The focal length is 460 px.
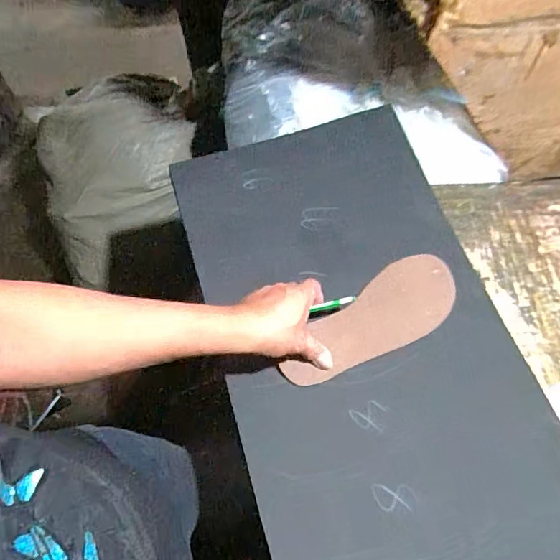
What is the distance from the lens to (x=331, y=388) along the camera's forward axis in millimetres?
532

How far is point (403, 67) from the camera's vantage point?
0.693m

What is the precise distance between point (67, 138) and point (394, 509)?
41.76 inches

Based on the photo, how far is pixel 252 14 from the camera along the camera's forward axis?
1057 millimetres

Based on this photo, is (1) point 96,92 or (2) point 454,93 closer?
(2) point 454,93

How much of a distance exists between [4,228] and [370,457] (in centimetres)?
153.7

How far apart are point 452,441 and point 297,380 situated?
18.3 centimetres

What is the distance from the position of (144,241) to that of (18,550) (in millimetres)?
973

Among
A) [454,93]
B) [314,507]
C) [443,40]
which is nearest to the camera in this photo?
[314,507]

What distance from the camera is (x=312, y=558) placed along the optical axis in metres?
0.448

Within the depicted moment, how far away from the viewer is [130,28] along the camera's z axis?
208.4 cm

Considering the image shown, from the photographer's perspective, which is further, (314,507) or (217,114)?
(217,114)

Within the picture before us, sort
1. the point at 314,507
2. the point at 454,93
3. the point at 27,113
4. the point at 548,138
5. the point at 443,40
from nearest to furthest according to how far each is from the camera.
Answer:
the point at 314,507 < the point at 443,40 < the point at 454,93 < the point at 548,138 < the point at 27,113

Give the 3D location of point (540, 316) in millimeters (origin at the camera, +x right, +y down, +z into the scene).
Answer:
(340, 47, 595)

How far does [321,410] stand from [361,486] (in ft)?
0.291

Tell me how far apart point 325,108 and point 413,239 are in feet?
0.844

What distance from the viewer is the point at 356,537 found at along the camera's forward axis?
0.459 metres

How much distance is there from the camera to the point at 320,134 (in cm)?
68.8

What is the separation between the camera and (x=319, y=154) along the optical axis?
0.674 m

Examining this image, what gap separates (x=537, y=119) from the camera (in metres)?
0.660

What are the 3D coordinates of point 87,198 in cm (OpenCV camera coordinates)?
(-47.1, -19.9, 111.3)

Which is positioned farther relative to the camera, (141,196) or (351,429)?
(141,196)

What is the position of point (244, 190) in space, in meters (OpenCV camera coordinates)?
(-0.052, -0.131, 0.666)
